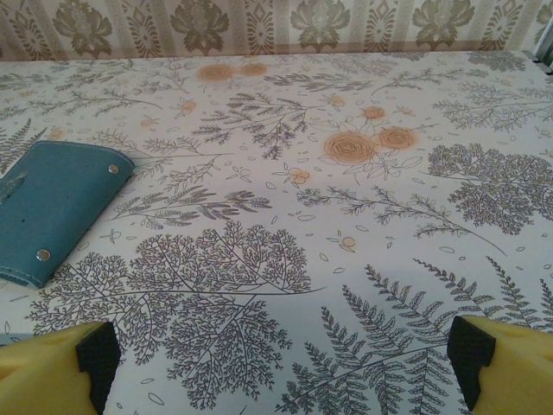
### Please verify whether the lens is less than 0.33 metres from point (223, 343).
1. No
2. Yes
2

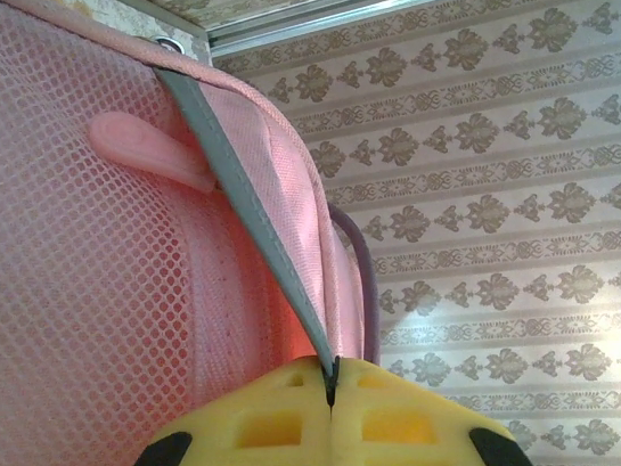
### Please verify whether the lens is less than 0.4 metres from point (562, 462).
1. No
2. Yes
1

